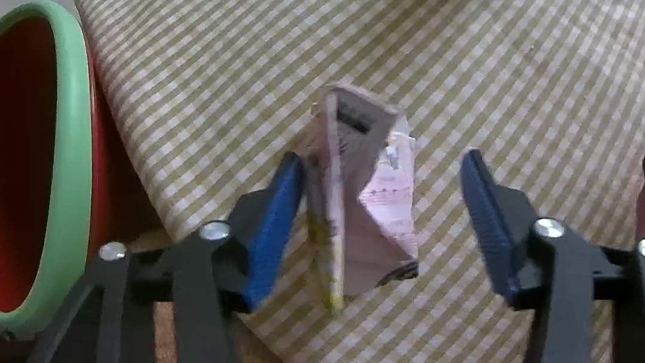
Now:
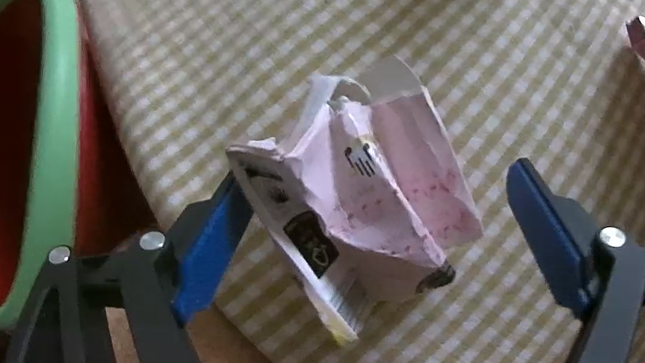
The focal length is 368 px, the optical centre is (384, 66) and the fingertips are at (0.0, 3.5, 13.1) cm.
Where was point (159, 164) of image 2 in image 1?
[165, 175]
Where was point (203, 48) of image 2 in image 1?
[200, 71]
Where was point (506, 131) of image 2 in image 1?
[467, 144]
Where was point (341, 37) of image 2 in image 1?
[322, 62]
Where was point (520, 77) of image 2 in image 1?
[481, 96]
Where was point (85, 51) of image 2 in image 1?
[93, 73]
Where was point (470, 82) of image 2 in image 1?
[436, 101]
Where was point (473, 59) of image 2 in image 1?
[438, 81]
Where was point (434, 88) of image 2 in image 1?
[403, 107]
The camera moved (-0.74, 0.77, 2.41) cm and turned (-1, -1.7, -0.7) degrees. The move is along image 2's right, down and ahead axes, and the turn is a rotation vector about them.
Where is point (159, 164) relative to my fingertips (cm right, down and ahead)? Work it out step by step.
Same point in image 1: (165, 175)
Lens distortion: too large to triangulate
Depth by eye ≈ 13.9 cm
Right of the camera ≈ -10.2 cm
Down from the camera ≈ 4.4 cm
Offset = (right, down, depth) − fingertips = (-10.2, 4.4, 13.9) − (0.0, 3.5, 13.1) = (-10.2, 0.9, 0.8) cm
Between the fingers? no
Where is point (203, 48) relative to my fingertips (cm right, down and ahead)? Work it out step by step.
Same point in image 1: (200, 71)
Lens distortion: too large to triangulate
Depth by eye ≈ 16.9 cm
Right of the camera ≈ -9.2 cm
Down from the camera ≈ -0.9 cm
Offset = (right, down, depth) − fingertips = (-9.2, -0.9, 16.9) − (0.0, 3.5, 13.1) = (-9.2, -4.4, 3.8) cm
Between the fingers? no
